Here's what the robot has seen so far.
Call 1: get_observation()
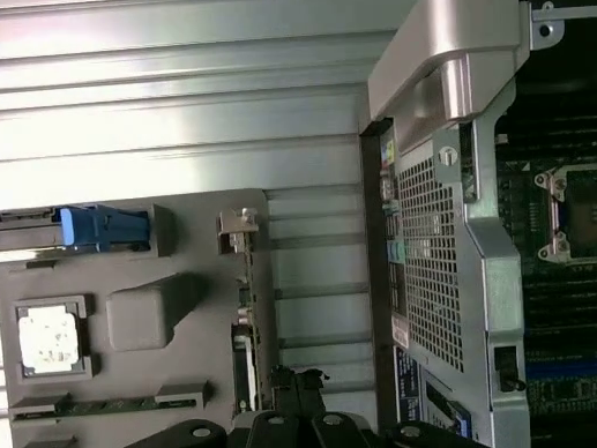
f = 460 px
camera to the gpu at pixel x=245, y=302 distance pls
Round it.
About 11 in

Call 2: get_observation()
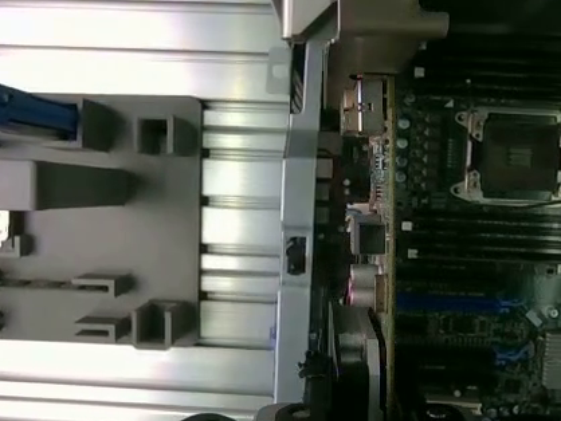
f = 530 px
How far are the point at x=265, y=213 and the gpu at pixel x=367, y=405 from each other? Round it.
About 13 in

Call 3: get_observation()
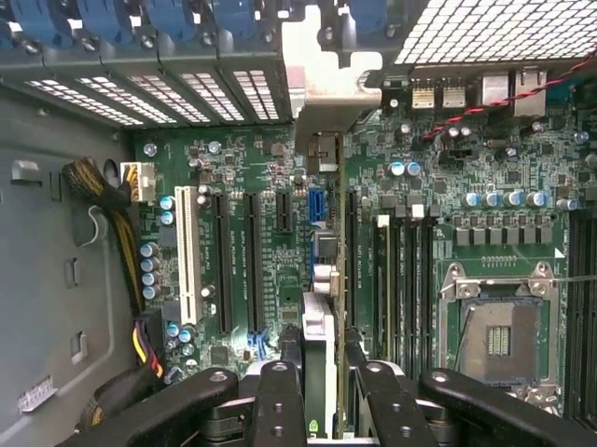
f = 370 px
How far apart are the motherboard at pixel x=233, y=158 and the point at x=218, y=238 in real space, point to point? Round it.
About 2 in

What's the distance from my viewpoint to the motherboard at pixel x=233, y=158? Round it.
About 9 in

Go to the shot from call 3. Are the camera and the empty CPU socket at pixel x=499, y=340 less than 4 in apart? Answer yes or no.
No

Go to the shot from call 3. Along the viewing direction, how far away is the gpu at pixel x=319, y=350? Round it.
About 5 in

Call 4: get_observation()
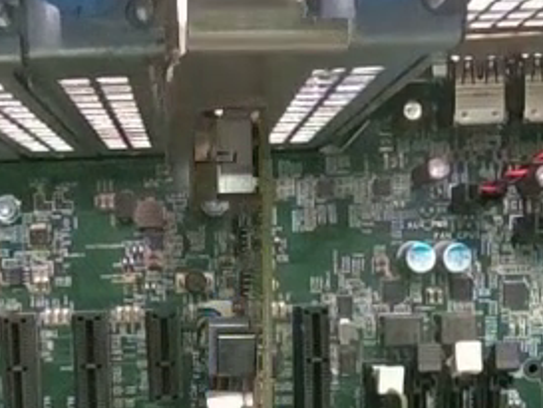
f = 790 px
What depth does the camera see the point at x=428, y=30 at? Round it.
About 5 in

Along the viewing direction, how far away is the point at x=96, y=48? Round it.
About 4 in

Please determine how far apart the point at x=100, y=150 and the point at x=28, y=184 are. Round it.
About 1 in

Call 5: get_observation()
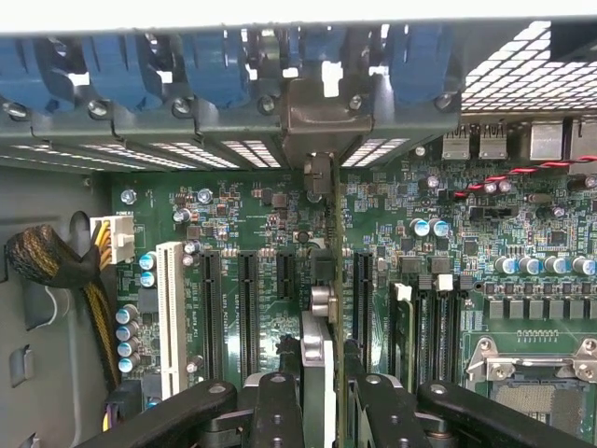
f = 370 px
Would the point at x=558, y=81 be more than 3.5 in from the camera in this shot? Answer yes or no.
Yes

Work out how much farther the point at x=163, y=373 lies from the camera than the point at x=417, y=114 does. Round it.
About 4 in

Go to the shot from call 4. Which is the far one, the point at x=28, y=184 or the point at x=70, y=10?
The point at x=28, y=184

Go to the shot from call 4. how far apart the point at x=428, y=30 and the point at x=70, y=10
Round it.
About 2 in

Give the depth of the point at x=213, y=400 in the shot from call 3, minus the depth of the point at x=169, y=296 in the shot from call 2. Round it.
-14 in

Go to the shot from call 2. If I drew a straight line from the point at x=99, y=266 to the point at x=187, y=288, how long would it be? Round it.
About 3 in

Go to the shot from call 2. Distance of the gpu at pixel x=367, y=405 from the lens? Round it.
About 5 in

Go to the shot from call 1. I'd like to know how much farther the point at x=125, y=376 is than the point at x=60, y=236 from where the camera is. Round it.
About 6 in

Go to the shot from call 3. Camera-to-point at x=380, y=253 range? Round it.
About 9 in

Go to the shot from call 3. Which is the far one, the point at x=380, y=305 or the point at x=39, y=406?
The point at x=380, y=305

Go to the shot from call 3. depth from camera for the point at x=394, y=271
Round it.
About 9 in

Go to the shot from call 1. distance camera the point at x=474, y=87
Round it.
About 8 in

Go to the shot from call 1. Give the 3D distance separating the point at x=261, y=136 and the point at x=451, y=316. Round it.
About 8 in

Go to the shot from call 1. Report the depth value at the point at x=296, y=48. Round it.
About 14 in

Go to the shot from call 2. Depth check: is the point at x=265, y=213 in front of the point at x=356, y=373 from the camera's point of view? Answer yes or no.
No

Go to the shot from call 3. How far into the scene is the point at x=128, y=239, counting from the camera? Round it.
About 9 in

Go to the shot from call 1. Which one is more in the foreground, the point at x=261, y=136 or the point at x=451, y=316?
The point at x=451, y=316

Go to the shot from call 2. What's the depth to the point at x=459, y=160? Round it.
About 16 in

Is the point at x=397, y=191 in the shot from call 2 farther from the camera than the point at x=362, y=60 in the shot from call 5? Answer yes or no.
Yes

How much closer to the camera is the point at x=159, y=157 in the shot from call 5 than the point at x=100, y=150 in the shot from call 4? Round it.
3 in

